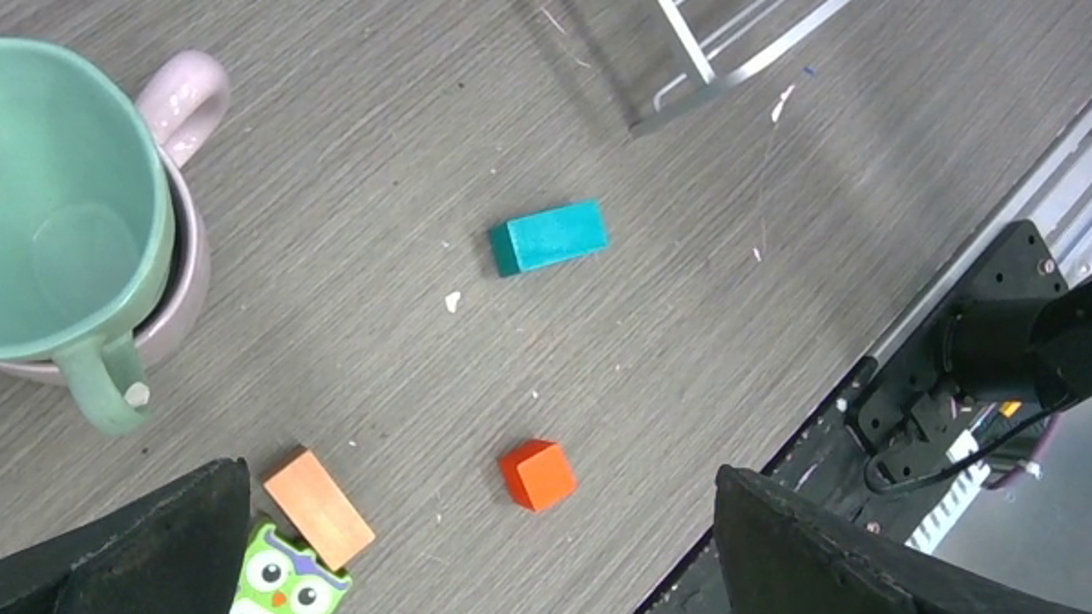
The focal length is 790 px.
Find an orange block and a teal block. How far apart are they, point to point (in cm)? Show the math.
Orange block: at (539, 474), depth ~ 37.5 cm
Teal block: at (548, 236), depth ~ 37.3 cm
Offset in the image plane ~ 11.2 cm
Depth offset = 37.5 - 37.3 = 0.2 cm
Straight-line distance = sqrt(offset in the image plane**2 + depth offset**2) = sqrt(11.2**2 + 0.2**2) = 11.2 cm
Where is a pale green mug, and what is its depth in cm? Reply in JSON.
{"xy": [0, 214], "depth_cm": 25.3}
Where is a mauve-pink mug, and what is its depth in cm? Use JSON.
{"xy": [183, 99], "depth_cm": 26.6}
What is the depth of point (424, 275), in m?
0.38
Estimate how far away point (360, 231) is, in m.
0.37
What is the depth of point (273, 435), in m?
0.35
